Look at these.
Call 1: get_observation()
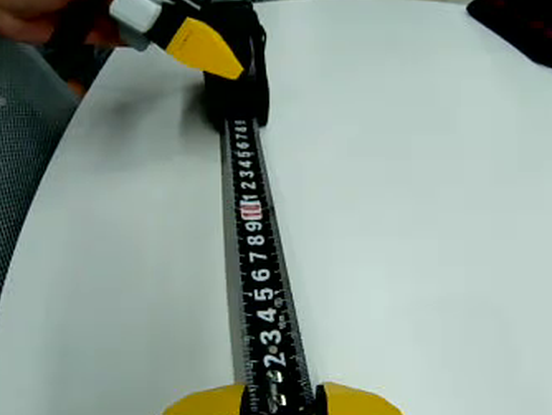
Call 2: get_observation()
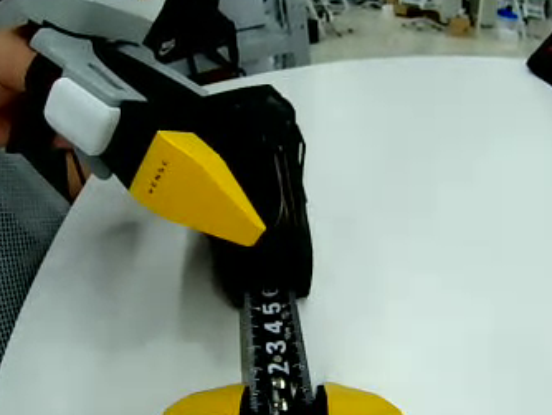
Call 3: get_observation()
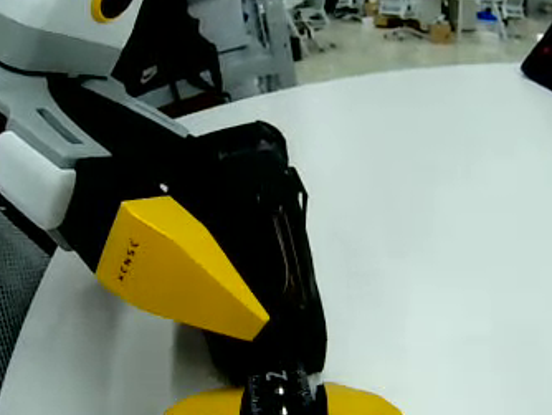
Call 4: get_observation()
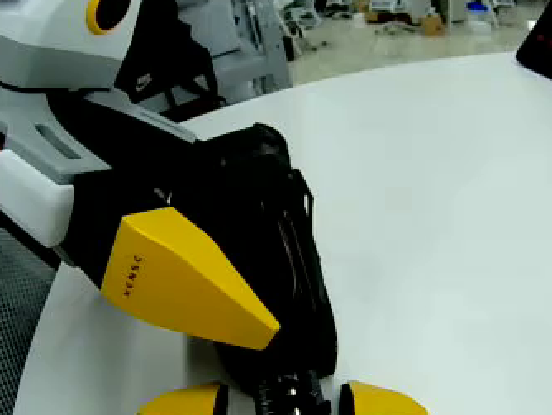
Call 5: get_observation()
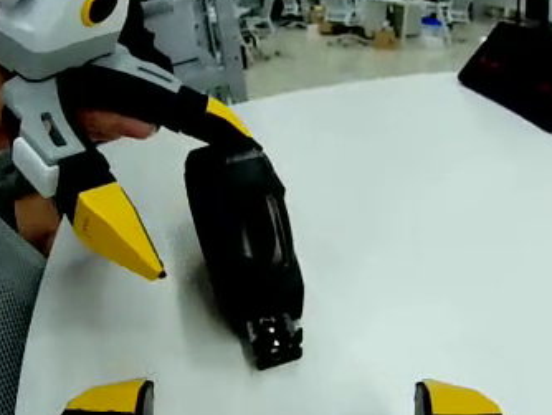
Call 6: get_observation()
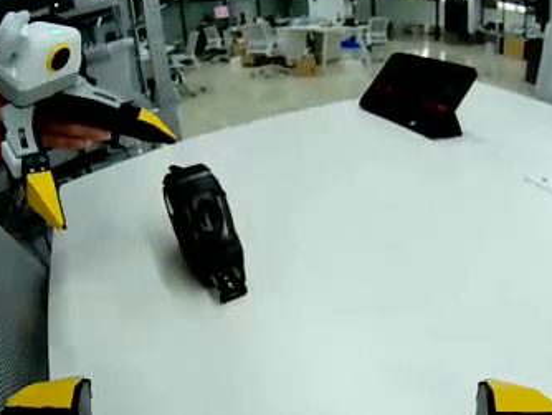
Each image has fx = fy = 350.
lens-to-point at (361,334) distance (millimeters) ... 222
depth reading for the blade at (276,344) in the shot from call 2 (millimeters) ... 138
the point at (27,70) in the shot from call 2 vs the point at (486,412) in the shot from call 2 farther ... point at (27,70) in the shot from call 2
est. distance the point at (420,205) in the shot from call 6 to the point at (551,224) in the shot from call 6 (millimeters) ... 152
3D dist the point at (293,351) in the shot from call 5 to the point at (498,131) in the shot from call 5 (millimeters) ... 352
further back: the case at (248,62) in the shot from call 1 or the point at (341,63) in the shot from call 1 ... point at (341,63) in the shot from call 1
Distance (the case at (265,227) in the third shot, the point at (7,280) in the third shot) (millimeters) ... 233
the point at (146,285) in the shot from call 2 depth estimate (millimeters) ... 194
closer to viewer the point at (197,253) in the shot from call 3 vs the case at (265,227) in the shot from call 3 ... point at (197,253) in the shot from call 3
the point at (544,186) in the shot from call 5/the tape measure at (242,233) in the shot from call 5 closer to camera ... tape measure at (242,233) in the shot from call 5
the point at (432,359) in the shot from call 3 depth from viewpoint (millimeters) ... 129
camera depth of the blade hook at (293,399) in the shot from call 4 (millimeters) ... 116
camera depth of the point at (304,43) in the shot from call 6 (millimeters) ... 4444
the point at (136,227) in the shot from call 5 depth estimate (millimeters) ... 137
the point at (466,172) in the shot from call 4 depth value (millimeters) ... 225
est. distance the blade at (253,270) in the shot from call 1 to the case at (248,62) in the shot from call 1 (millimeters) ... 151
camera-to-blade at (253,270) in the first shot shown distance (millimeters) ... 157
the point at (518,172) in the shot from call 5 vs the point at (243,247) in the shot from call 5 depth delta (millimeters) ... 105
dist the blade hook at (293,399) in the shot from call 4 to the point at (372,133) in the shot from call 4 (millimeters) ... 252
